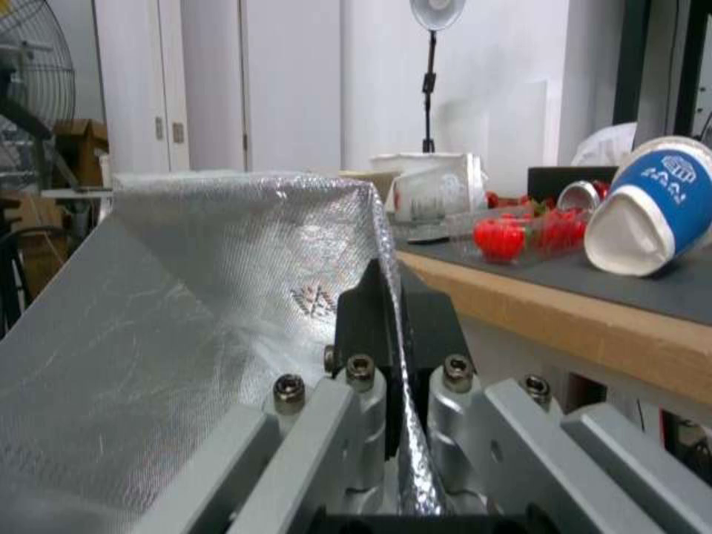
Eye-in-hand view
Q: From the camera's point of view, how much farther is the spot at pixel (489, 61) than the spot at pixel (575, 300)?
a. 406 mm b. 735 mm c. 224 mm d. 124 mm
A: b
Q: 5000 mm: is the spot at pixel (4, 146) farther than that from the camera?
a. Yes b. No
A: b
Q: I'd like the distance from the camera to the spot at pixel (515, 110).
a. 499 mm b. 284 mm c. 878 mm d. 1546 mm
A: c
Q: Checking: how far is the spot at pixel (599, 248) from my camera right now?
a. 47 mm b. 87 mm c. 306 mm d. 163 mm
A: c
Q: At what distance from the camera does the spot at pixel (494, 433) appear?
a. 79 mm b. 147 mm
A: a
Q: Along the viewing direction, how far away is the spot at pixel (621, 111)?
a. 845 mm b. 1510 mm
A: a
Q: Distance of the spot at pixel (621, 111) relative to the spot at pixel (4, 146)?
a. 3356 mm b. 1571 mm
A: a
